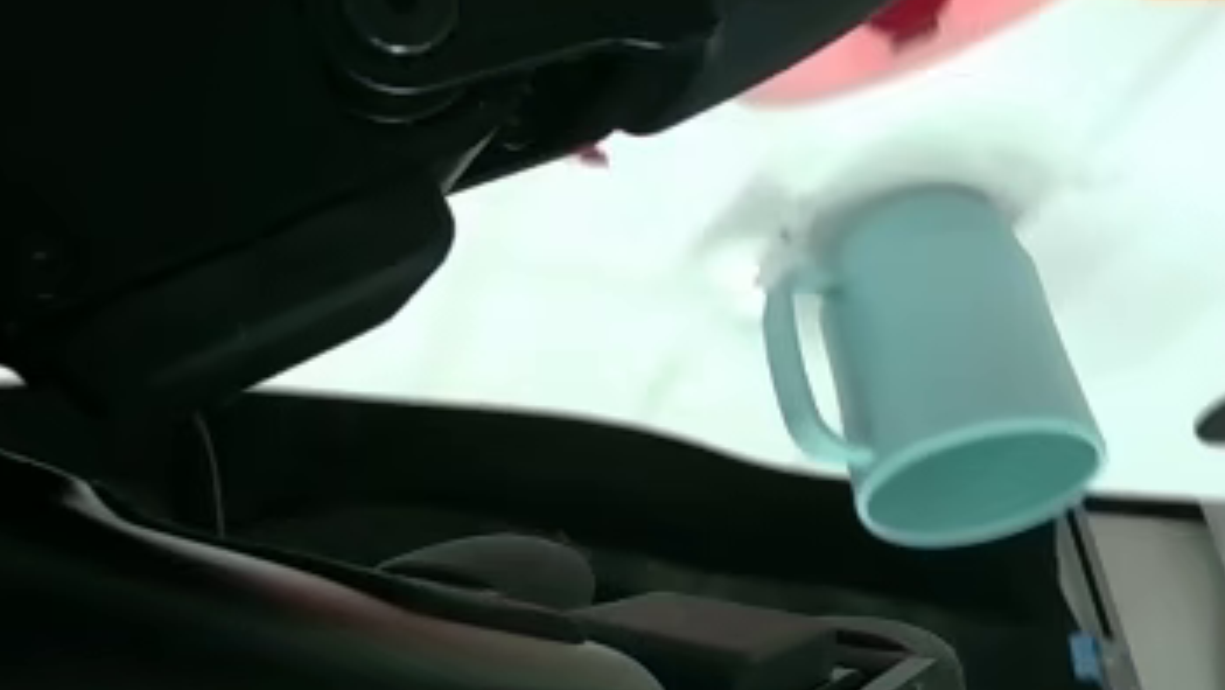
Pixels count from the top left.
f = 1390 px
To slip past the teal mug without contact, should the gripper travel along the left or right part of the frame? left
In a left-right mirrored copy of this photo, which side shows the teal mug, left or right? left
